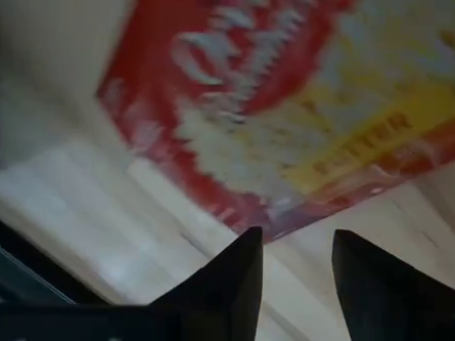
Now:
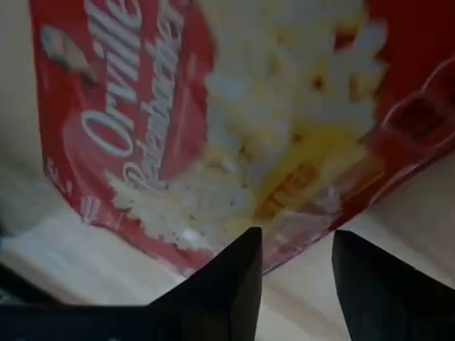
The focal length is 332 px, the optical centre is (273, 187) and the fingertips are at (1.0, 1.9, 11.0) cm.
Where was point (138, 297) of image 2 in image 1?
[137, 246]
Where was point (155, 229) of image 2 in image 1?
[209, 166]
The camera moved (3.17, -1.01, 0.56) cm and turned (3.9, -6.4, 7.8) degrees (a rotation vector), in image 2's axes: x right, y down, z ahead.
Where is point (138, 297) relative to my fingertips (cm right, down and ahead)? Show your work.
In image 1: (137, 246)
Lens distortion: small
With the camera's turn undone = (137, 246) rotated by (-3.9, 6.4, -7.8) degrees = (187, 282)
Parallax in x = 187 − 138 = 49 px
Pixels from centre = 187 − 273 = -86 px
Depth = (focal length × move right − pixels from centre × move ahead) / parallax = (332 × 3.17 − (-86) × 0.56) / 49 = (1052.44 − (-48.16)) / 49 = 1100.6 / 49 = 22.5 cm
Right of the camera = (x − centre x) × depth / focal length = (138 − 273) × 22.5 / 332 = -9.1 cm
Down from the camera = (y − centre y) × depth / focal length = (297 − 187) × 22.5 / 332 = 7.5 cm
Offset = (right, down, depth) − fingertips = (-9.1, 7.5, 22.5) − (1.0, 1.9, 11.0) = (-10.1, 5.6, 11.5) cm
Between the fingers? no
